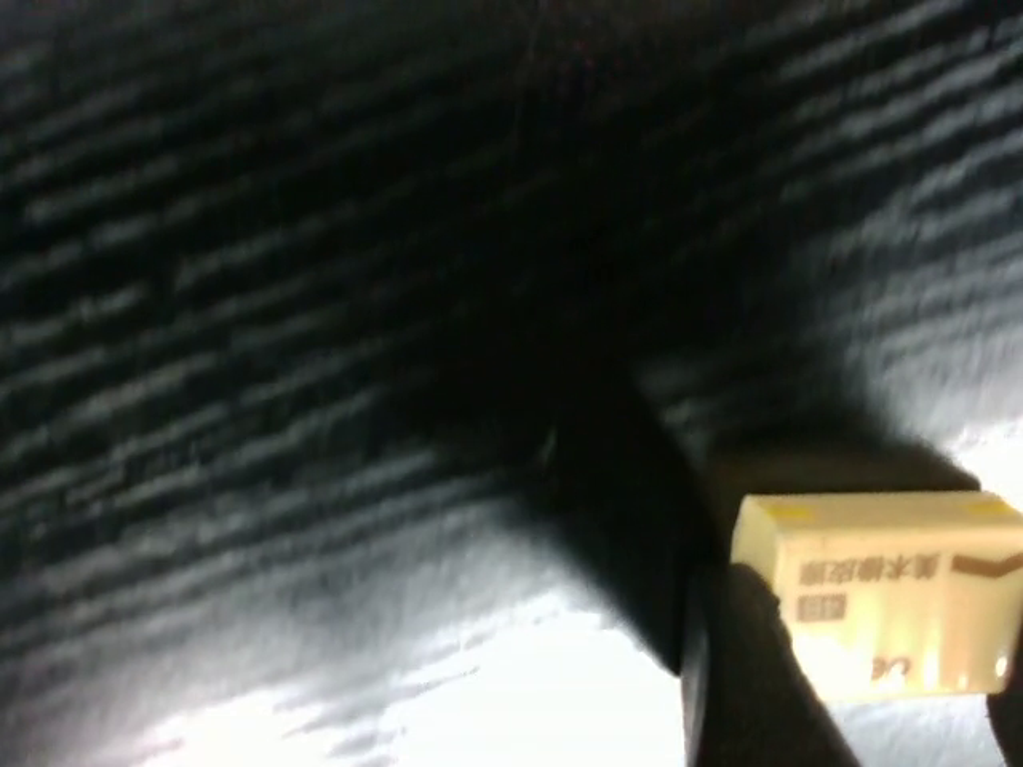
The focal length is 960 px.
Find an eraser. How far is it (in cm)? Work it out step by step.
Position in the image: (897, 587)
Edges: (876, 492), (878, 697)
Span in the image = sqrt((878 - 876)^2 + (697 - 492)^2) = 205 px
Actual span ≈ 2.3 cm
Depth = focal length * actual span / span in the image = 960 * 2.3 / 205 = 10.8 cm
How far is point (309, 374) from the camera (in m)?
0.112
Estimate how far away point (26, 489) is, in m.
0.114
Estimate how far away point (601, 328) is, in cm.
11.3
